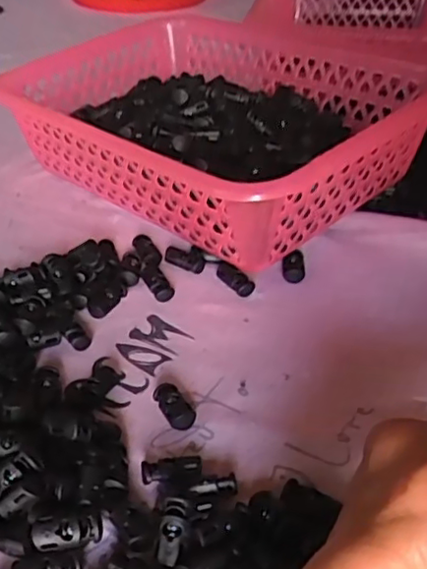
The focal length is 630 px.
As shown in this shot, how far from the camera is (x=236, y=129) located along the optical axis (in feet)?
1.504

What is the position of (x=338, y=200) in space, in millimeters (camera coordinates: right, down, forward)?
(77, -50, 416)

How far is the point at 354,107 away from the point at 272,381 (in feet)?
0.821

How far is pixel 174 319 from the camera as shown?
379 millimetres

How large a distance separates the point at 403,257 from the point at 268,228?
0.359 ft

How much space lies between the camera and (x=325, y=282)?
418 mm

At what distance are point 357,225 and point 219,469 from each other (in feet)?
0.753

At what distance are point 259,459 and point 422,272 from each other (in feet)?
0.631

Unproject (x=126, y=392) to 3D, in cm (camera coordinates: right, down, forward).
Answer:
(-4.7, 5.8, 32.8)

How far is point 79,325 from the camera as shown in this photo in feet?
1.174

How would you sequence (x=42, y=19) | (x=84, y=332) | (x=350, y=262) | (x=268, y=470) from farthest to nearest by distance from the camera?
(x=42, y=19), (x=350, y=262), (x=84, y=332), (x=268, y=470)

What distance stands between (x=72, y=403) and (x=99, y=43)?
35.1cm

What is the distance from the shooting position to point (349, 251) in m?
0.442

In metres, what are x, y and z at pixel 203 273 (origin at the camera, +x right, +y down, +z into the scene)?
(-0.008, -0.006, 0.418)

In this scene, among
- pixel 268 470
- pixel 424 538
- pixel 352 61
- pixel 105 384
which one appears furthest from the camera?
pixel 352 61

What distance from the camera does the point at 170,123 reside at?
45.3cm

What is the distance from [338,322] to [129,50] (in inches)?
13.02

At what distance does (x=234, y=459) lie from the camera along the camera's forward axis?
0.291m

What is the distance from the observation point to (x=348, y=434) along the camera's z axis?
1.013ft

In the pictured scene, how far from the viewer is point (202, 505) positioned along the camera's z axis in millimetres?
259

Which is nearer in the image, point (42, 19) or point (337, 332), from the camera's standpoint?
point (337, 332)

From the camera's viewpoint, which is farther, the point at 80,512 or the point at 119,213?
the point at 119,213

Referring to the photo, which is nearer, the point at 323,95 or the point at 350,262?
the point at 350,262
